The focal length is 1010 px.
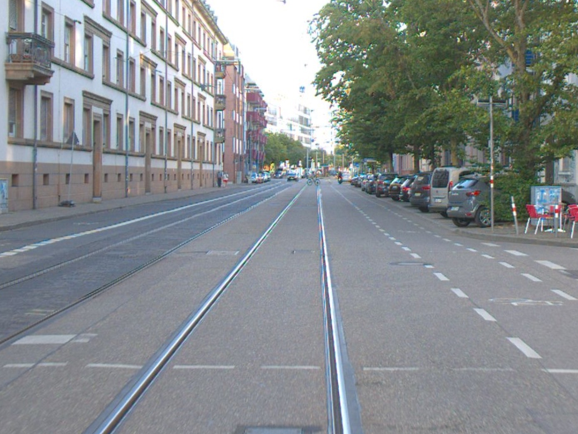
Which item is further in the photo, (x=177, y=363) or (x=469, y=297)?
(x=469, y=297)

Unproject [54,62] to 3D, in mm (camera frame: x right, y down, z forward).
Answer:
(-9202, -5810, 39965)

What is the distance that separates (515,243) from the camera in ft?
73.4

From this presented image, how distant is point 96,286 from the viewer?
13.9 meters

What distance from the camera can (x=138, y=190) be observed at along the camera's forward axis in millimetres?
59141

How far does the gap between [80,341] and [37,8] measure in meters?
30.4

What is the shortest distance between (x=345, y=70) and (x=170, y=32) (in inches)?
681

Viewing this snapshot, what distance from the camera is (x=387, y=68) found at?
43.5m

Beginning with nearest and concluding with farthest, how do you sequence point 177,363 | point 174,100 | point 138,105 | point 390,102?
point 177,363
point 390,102
point 138,105
point 174,100

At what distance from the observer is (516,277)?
1459 centimetres

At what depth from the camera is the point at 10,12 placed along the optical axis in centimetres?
3435

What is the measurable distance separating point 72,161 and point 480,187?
20.1 meters

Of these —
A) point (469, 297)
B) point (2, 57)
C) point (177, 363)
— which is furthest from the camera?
point (2, 57)

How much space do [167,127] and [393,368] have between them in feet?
207

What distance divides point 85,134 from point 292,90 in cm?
986

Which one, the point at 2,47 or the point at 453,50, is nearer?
the point at 2,47

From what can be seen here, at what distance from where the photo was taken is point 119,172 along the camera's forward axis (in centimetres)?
5330

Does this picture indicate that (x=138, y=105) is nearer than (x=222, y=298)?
No

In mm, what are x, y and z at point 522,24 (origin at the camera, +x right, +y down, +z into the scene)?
(6309, -4965, 26834)

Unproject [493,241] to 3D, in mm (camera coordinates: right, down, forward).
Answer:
(4832, 542, 23611)

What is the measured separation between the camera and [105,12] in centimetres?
5067

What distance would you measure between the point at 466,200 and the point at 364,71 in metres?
20.0

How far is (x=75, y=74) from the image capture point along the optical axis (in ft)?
144
